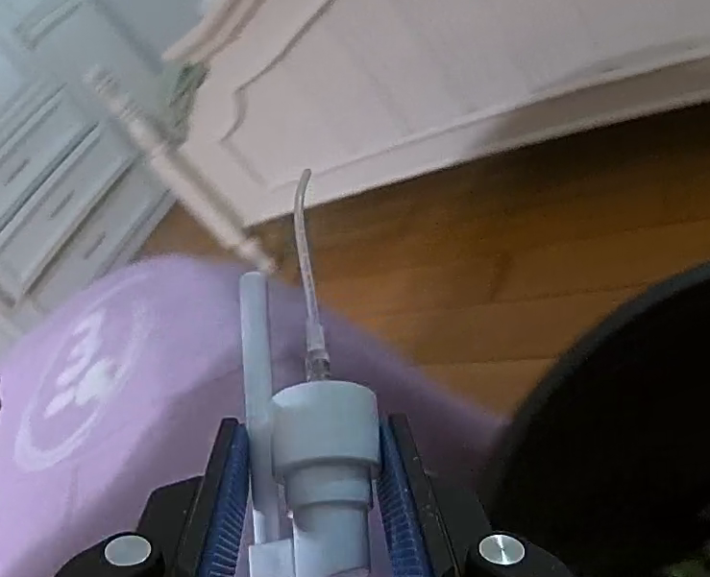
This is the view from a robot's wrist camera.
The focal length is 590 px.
### Next, the distance between the spot at pixel (569,285) and the pump at (320,466). Answer in a sentence.
They're about 89.5 cm apart.

### Of the spot at pixel (191,300) and the spot at pixel (3,146), which lies nearer to the camera? Answer in a sentence.
The nearer one is the spot at pixel (191,300).

### How far back from the lens is the pump at (320,466)? Tell me briefly.
Roughly 11.8 cm.

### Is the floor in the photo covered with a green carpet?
No, it is not.

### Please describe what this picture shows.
A gripper with blue-lined jaws holds a white pump dispenser top with a clear tube, beside a lilac surface bearing a white paw-like emblem and a black rounded object, with white furniture and a wooden floor in the background.

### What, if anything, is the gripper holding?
A white pump dispenser top.

